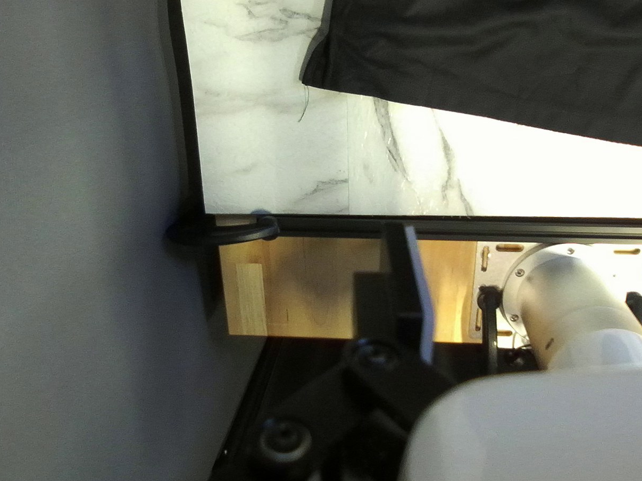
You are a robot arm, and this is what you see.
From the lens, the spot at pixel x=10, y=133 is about 37.1 cm away.
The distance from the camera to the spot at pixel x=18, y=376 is 38.4 cm.
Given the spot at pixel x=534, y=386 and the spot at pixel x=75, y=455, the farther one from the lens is the spot at pixel x=75, y=455.
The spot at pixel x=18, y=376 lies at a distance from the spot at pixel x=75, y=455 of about 10.2 cm.
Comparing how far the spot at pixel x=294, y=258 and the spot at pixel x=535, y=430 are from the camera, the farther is the spot at pixel x=294, y=258.
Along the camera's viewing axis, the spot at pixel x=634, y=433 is 7.2 cm out.
